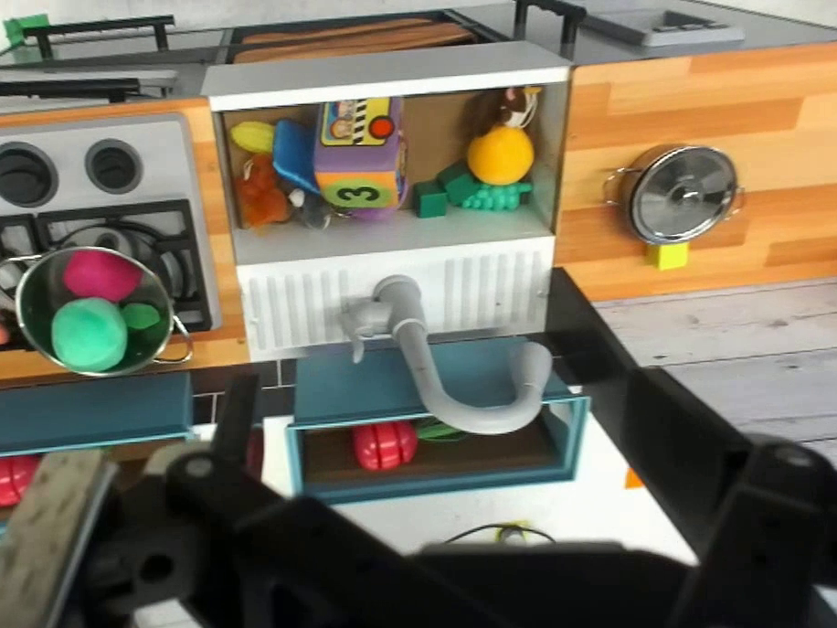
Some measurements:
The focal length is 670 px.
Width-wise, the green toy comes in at 62 millimeters.
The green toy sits 555 millimeters from the camera.
